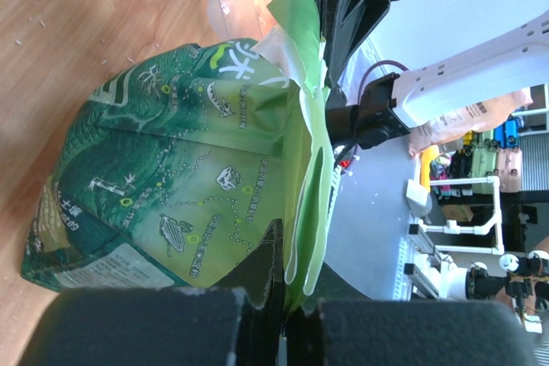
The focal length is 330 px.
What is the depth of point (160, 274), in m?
0.161
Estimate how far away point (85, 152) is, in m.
0.190
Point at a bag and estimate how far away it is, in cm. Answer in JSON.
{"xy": [510, 155], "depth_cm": 295.0}
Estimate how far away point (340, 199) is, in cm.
59.8
